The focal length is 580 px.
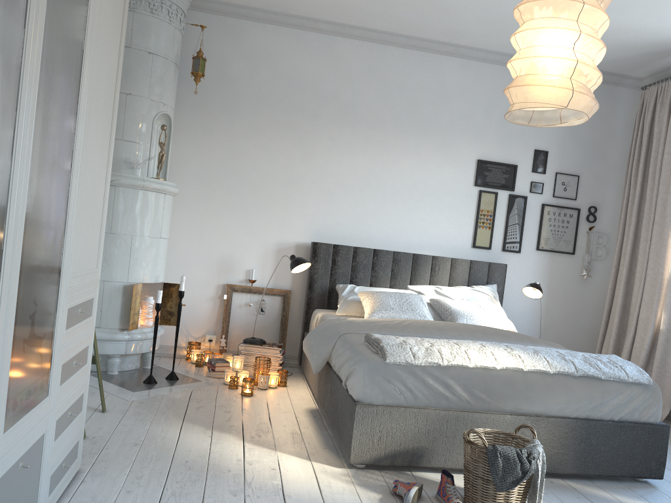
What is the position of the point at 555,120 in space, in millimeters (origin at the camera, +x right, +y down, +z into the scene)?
(863, -556, 2275)

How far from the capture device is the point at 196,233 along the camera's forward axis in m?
4.66

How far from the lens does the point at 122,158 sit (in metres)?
3.86

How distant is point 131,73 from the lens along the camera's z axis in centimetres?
384

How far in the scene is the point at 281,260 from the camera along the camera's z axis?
4780mm

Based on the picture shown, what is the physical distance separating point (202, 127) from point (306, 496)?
10.4 ft

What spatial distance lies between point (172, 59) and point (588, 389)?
334 cm

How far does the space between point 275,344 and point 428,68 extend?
264cm

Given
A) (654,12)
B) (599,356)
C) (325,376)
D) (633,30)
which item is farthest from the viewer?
(633,30)

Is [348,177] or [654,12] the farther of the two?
[348,177]

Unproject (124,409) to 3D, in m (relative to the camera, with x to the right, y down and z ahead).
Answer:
(-1.17, 0.81, 3.21)

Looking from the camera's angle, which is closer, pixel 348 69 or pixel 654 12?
pixel 654 12

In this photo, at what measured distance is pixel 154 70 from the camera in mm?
3923

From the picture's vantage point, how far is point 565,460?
2864 mm

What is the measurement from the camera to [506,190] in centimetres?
508

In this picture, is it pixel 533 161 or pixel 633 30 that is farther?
pixel 533 161

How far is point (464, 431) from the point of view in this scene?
276cm

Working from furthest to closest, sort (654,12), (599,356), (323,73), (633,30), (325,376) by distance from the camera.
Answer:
(323,73), (633,30), (654,12), (325,376), (599,356)

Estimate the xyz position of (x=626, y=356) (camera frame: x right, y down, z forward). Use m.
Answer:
(2.32, 0.76, 4.64)

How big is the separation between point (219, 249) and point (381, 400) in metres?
2.42

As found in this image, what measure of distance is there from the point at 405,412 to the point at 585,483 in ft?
3.33

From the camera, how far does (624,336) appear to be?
4.79 metres

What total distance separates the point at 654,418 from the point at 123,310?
3.21 metres
